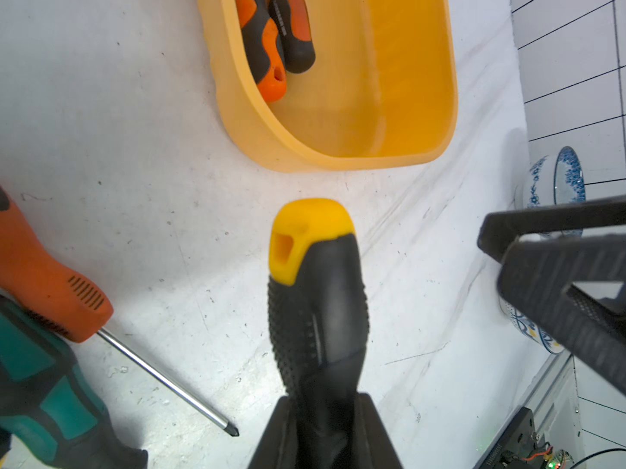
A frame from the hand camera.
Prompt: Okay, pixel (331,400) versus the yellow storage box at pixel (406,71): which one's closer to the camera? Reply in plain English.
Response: Looking at pixel (331,400) and the yellow storage box at pixel (406,71), the camera sits closer to pixel (331,400).

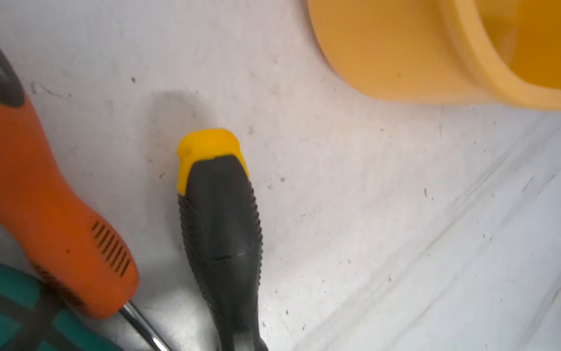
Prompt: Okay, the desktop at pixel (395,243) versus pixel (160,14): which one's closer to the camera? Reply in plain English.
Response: Looking at the desktop at pixel (395,243) and pixel (160,14), the camera sits closer to pixel (160,14).

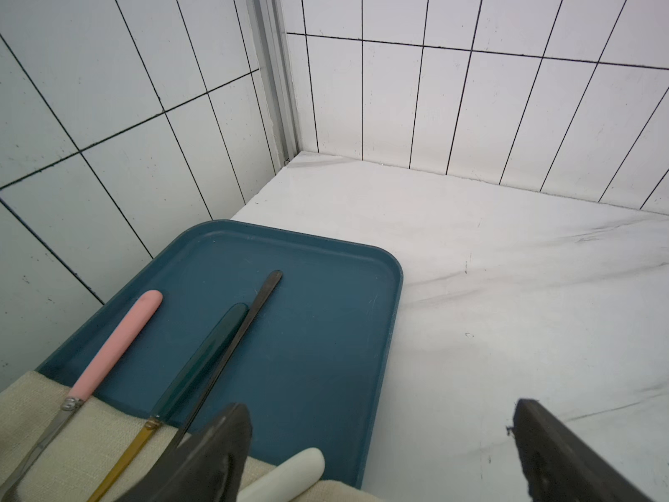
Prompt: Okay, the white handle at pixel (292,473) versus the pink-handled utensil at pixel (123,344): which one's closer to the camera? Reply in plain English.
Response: Looking at the white handle at pixel (292,473) and the pink-handled utensil at pixel (123,344), the camera sits closer to the white handle.

